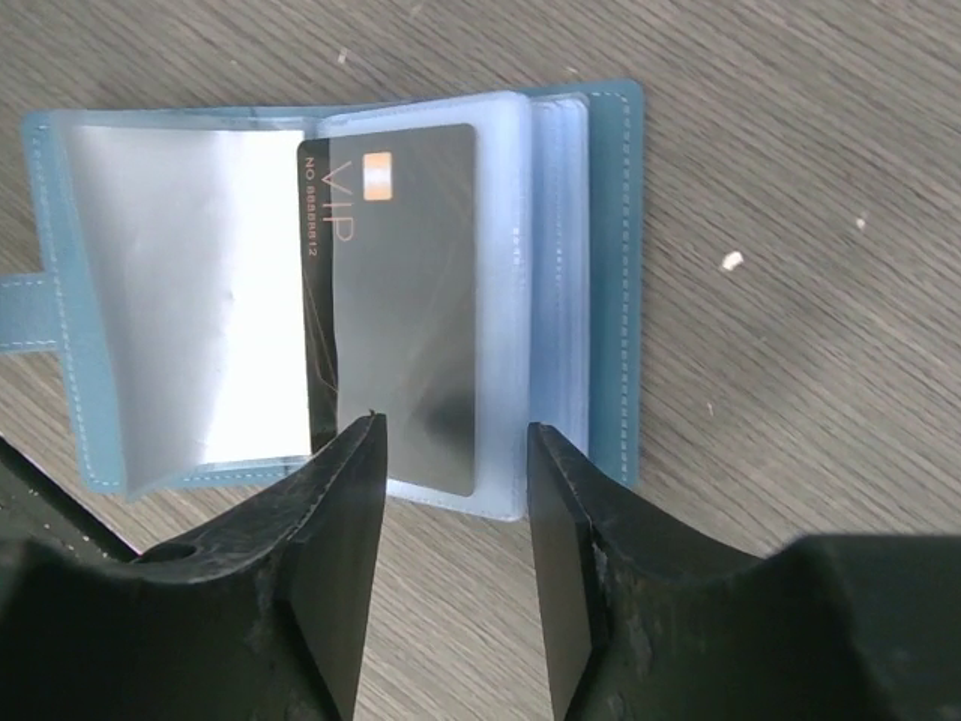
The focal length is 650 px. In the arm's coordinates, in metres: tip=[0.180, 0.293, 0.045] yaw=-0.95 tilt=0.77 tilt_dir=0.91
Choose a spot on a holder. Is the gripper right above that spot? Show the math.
Holder: pixel (611, 271)
Where the gripper would land: (461, 425)
Gap right in the picture ≈ 0.034 m
Gap up in the picture ≈ 0.037 m
Picture right, in the arm's axes = (cos(yaw), sin(yaw)) = (cos(-0.95), sin(-0.95)) = (0.582, -0.813)
Picture up, in the arm's axes = (-sin(yaw), cos(yaw)) = (0.813, 0.582)
Move = gap right · picture right + gap up · picture up = 0.034 · (0.582, -0.813) + 0.037 · (0.813, 0.582) = (0.050, -0.006) m
Target = tip + move = (0.180, 0.293) + (0.050, -0.006) = (0.230, 0.287) m
Distance to move = √(0.050² + (-0.006)²) = 0.050 m
Lined up (within 0.02 m)? 0.050 ≥ 0.02, so no
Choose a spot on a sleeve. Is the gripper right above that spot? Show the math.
Sleeve: pixel (506, 226)
Where the gripper would land: (461, 425)
Gap right in the picture ≈ 0.011 m
Gap up in the picture ≈ 0.048 m
Picture right, in the arm's axes = (cos(yaw), sin(yaw)) = (cos(-0.95), sin(-0.95)) = (0.582, -0.813)
Picture up, in the arm's axes = (-sin(yaw), cos(yaw)) = (0.813, 0.582)
Move = gap right · picture right + gap up · picture up = 0.011 · (0.582, -0.813) + 0.048 · (0.813, 0.582) = (0.045, 0.019) m
Target = tip + move = (0.180, 0.293) + (0.045, 0.019) = (0.225, 0.312) m
Distance to move = √(0.045² + 0.019²) = 0.049 m
Lined up (within 0.02 m)? 0.049 ≥ 0.02, so no
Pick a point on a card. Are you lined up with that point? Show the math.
Card: pixel (409, 301)
Where the gripper would land: (461, 425)
Gap right in the picture ≈ -0.014 m
Gap up in the picture ≈ 0.031 m
Picture right, in the arm's axes = (cos(yaw), sin(yaw)) = (cos(-0.95), sin(-0.95)) = (0.582, -0.813)
Picture up, in the arm's axes = (-sin(yaw), cos(yaw)) = (0.813, 0.582)
Move = gap right · picture right + gap up · picture up = -0.014 · (0.582, -0.813) + 0.031 · (0.813, 0.582) = (0.017, 0.029) m
Target = tip + move = (0.180, 0.293) + (0.017, 0.029) = (0.197, 0.322) m
Distance to move = √(0.017² + 0.029²) = 0.034 m
Lined up (within 0.02 m)? 0.034 ≥ 0.02, so no
